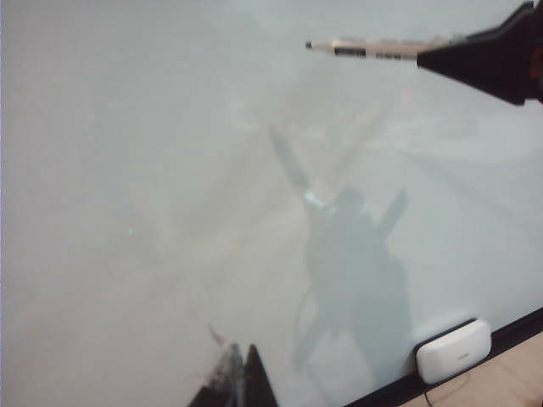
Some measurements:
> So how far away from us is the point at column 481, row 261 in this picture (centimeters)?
About 58.8 centimeters.
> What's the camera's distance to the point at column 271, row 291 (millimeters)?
Roughly 481 millimeters from the viewpoint.
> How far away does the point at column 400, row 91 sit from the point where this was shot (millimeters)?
I'd say 477 millimeters.
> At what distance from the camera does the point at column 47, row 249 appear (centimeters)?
Looks like 38.4 centimeters.
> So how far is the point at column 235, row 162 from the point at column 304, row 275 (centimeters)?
About 17.2 centimeters apart.
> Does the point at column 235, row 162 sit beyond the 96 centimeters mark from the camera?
no
